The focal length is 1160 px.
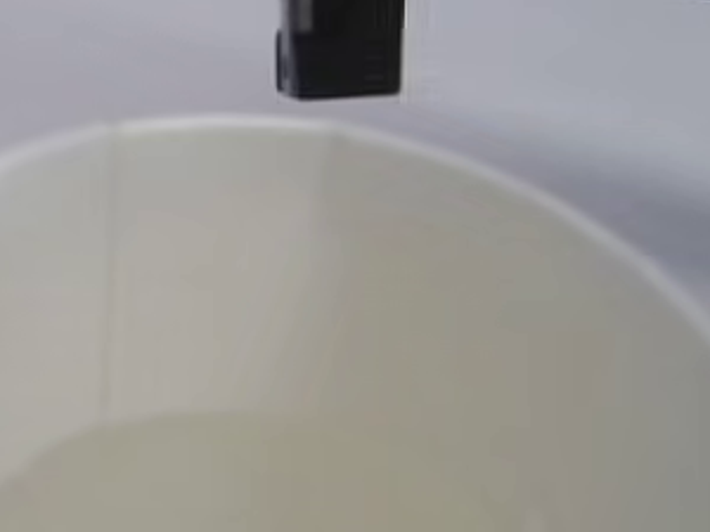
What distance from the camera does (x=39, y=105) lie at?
1.185 feet

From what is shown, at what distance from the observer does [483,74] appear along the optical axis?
0.445 meters

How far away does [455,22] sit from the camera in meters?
0.492

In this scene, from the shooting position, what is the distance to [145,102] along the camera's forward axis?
1.231ft

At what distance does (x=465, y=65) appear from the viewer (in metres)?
0.450

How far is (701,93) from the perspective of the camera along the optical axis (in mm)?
460

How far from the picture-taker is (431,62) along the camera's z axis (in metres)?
0.447
